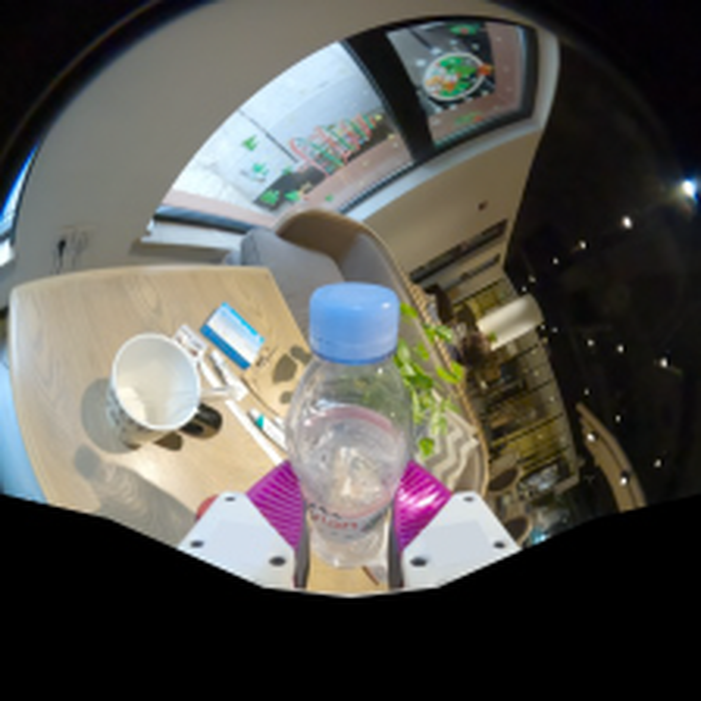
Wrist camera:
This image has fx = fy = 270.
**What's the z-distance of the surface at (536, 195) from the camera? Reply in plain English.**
The surface at (536, 195) appears at a camera distance of 214.8 centimeters.

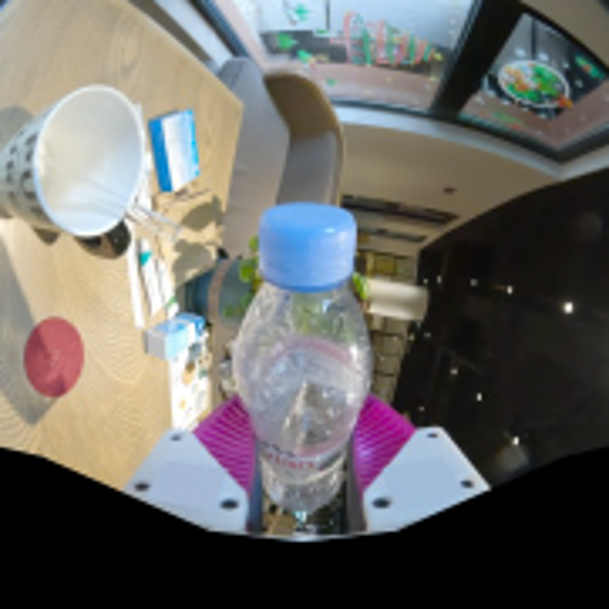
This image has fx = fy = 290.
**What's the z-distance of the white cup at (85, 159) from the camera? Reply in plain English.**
The white cup at (85, 159) appears at a camera distance of 14.9 centimeters.

